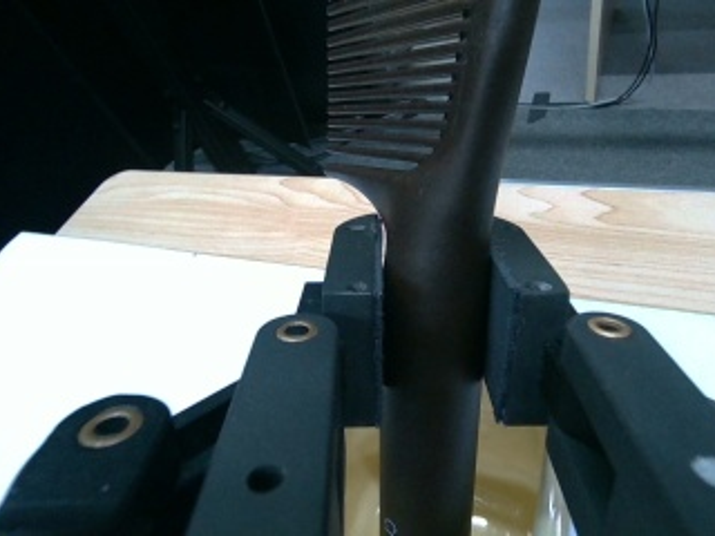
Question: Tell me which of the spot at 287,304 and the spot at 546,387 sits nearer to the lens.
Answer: The spot at 546,387 is nearer the lens.

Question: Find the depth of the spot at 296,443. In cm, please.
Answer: Estimated at 5.6 cm.

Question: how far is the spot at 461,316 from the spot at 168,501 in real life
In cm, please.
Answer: My estimate is 5.5 cm.

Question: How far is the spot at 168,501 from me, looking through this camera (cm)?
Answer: That's 6.3 cm.

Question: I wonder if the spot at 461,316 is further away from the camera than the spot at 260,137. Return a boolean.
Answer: False

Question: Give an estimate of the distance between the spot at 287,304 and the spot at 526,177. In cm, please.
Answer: I'd say 104.2 cm.

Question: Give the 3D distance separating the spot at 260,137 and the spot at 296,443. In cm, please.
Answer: Around 139.0 cm.

